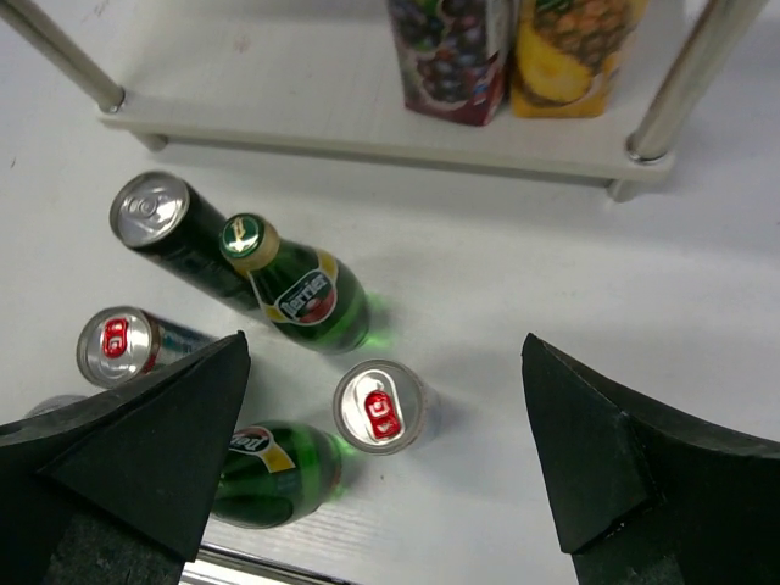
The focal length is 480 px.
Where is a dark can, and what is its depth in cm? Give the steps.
Pixel: (161, 218)
Edge pixels: (175, 274), (214, 207)
Span in pixels = sqrt((214 - 175)^2 + (274 - 207)^2) = 78 px
Real span ≈ 5.3 cm
Depth = focal length * real span / span in pixels = 480 * 5.3 / 78 = 32.6 cm
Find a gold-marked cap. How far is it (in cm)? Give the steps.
Pixel: (250, 238)
Edge pixels: (227, 220), (269, 263)
Span in pixels = sqrt((269 - 227)^2 + (263 - 220)^2) = 60 px
Real span ≈ 3.0 cm
Depth = focal length * real span / span in pixels = 480 * 3.0 / 60 = 24.0 cm
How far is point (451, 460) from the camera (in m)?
0.369
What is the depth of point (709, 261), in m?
0.381
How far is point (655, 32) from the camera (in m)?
0.376
